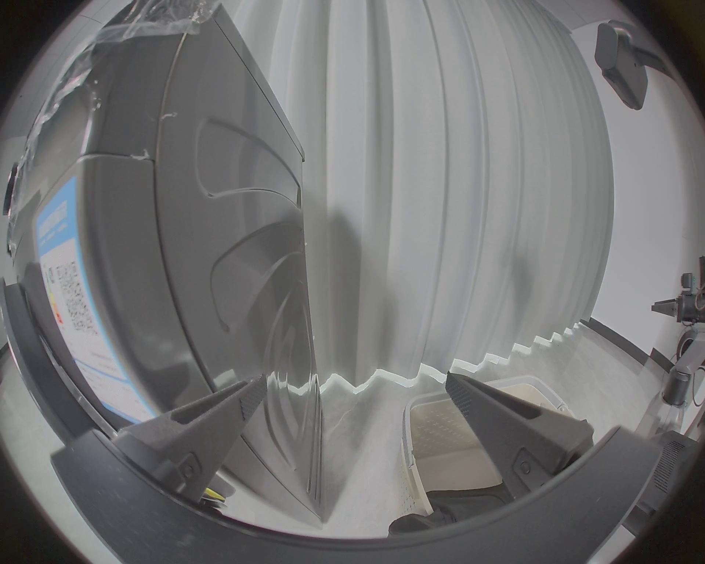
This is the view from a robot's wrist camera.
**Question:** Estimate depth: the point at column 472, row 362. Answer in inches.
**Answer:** Approximately 32.3 in.

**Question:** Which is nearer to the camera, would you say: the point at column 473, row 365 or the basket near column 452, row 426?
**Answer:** The basket near column 452, row 426 is in front.

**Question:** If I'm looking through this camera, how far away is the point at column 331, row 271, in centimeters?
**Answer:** It's roughly 64.8 cm from the lens.

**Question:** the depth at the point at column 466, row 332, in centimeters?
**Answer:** The camera is 79.4 cm from the point at column 466, row 332.

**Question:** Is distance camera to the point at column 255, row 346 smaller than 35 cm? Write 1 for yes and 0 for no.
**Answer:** 1

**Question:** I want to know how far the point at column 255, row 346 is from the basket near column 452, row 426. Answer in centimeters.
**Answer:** My estimate is 52.4 cm.

